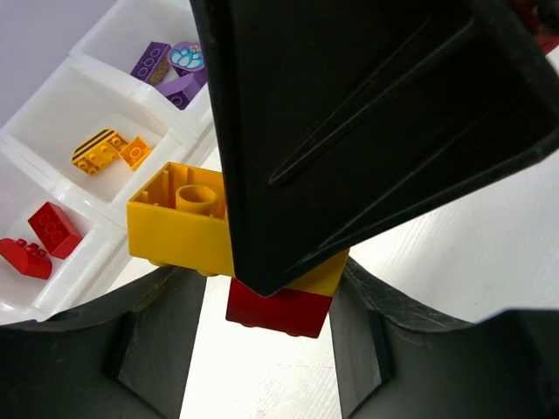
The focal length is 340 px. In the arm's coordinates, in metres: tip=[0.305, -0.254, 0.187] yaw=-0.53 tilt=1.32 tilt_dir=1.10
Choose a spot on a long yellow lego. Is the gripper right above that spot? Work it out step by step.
Long yellow lego: at (177, 214)
Where the gripper would land: (263, 253)
Gap right in the picture ≈ -0.007 m
Gap up in the picture ≈ -0.008 m (measured in the arm's xy plane; from this camera angle, the point appears above the landing spot)
Picture right, in the arm's axes = (cos(yaw), sin(yaw)) = (cos(-0.53), sin(-0.53)) = (0.863, -0.506)
Picture up, in the arm's axes = (-sin(yaw), cos(yaw)) = (0.506, 0.863)
Move = gap right * picture right + gap up * picture up = -0.007 * (0.863, -0.506) + (-0.008) * (0.506, 0.863) = (-0.010, -0.003) m
Goal = tip + move = (0.305, -0.254) + (-0.010, -0.003) = (0.295, -0.257) m
Distance to move = sqrt((-0.010)^2 + (-0.003)^2) = 0.010 m
Lined up (within 0.02 m)? 0.010 < 0.02, so yes
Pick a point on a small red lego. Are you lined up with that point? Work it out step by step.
Small red lego: at (30, 259)
Where the gripper would land: (263, 253)
Gap right in the picture ≈ -0.294 m
Gap up in the picture ≈ 0.056 m
Picture right, in the arm's axes = (cos(yaw), sin(yaw)) = (cos(-0.53), sin(-0.53)) = (0.863, -0.506)
Picture up, in the arm's axes = (-sin(yaw), cos(yaw)) = (0.506, 0.863)
Move = gap right * picture right + gap up * picture up = -0.294 * (0.863, -0.506) + 0.056 * (0.506, 0.863) = (-0.225, 0.197) m
Goal = tip + move = (0.305, -0.254) + (-0.225, 0.197) = (0.080, -0.057) m
Distance to move = sqrt((-0.225)^2 + 0.197^2) = 0.299 m
Lined up (within 0.02 m)? 0.299 >= 0.02, so no
